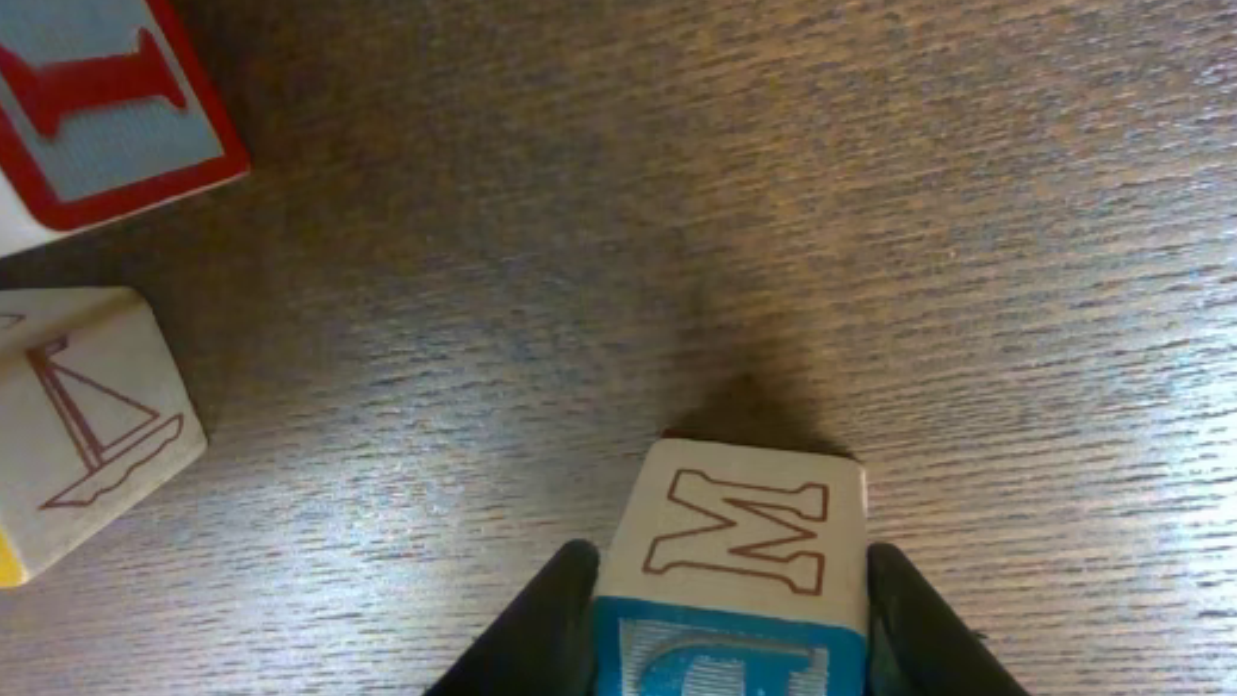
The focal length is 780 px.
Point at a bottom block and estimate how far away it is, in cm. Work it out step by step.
Pixel: (701, 668)
Edge pixels: (599, 662), (863, 662)
Size in the image = 863 - 599 = 264 px
Real size ~ 2.7 cm
Distance = focal length * real size / size in the image = 780 * 2.7 / 264 = 8.0 cm
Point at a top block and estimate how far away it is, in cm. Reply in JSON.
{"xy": [103, 137], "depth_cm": 8.3}
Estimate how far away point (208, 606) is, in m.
0.142
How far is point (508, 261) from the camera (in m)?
0.103
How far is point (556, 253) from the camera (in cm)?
10.1
